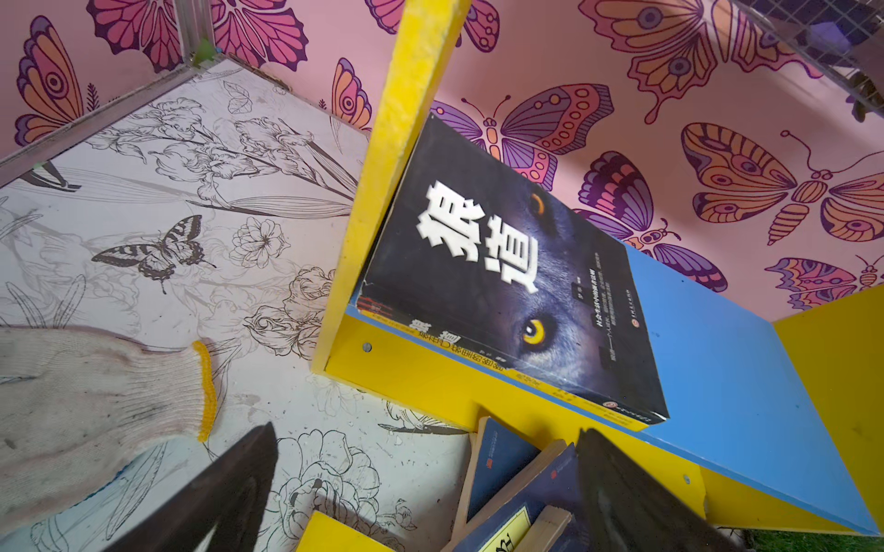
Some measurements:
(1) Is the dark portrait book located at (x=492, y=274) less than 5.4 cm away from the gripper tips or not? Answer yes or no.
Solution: no
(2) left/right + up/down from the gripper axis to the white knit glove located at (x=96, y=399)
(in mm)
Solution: You'd move 240 mm left and 92 mm down.
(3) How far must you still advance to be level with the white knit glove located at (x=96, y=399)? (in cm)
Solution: 9.8 cm from the fingertips.
